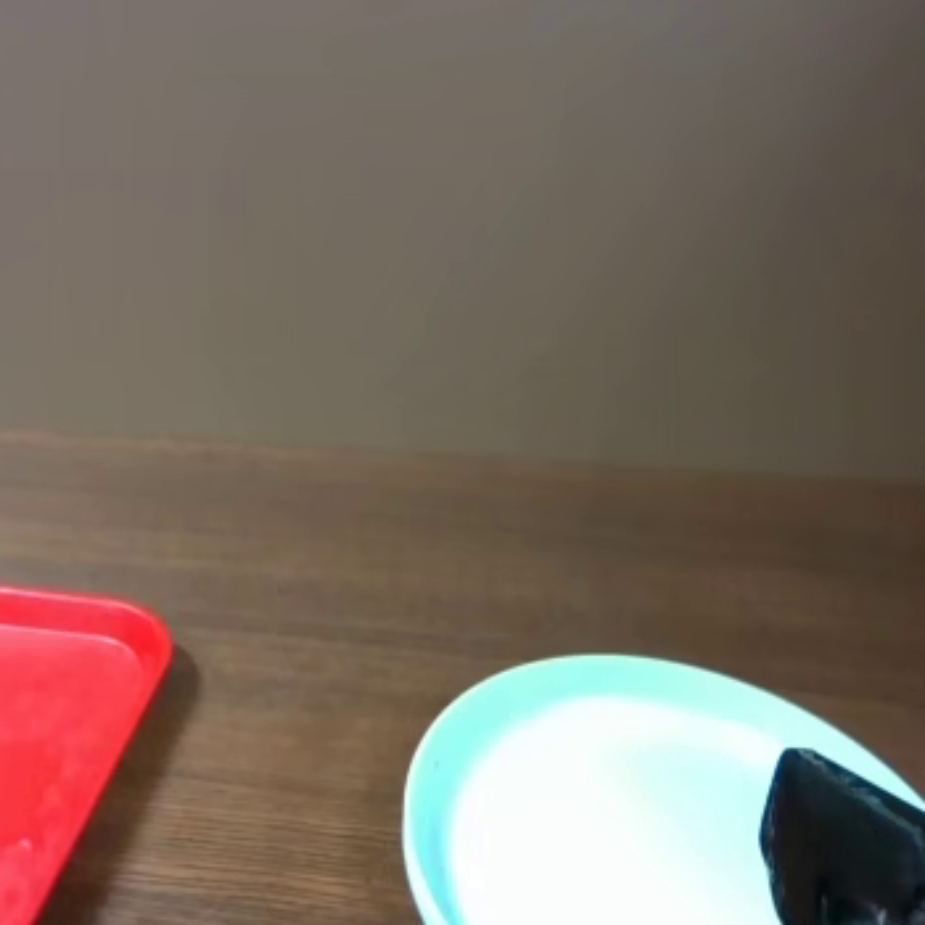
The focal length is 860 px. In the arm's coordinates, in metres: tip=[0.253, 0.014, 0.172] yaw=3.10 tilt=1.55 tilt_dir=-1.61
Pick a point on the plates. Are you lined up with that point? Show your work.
Plates: pixel (654, 820)
Spot straight below the gripper: below the picture
Error right in the picture ≈ 0.115 m
Error up in the picture ≈ 0.161 m
Picture right, in the arm's axes = (cos(yaw), sin(yaw)) = (cos(3.10), sin(3.10)) = (-0.999, 0.042)
Picture up, in the arm's axes = (-sin(yaw), cos(yaw)) = (-0.042, -0.999)
Move = error right × picture right + error up × picture up = 0.115 × (-0.999, 0.042) + 0.161 × (-0.042, -0.999) = (-0.122, -0.156) m
Goal = tip + move = (0.253, 0.014) + (-0.122, -0.156) = (0.131, -0.142) m
Distance to move = √((-0.122)² + (-0.156)²) = 0.198 m
Lined up (within 0.02 m)? 0.198 ≥ 0.02, so no
